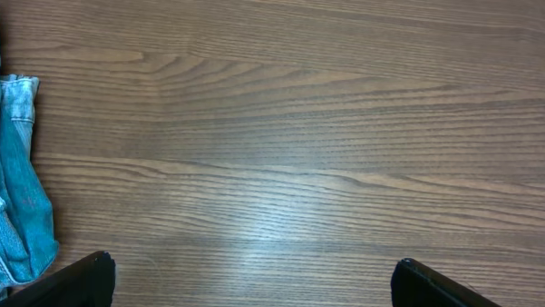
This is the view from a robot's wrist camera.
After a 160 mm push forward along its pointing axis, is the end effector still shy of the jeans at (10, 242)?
No
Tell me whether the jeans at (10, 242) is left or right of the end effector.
Pretty sure it's left.
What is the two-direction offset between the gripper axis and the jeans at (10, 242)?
Move the gripper 168 mm to the left and 64 mm down.
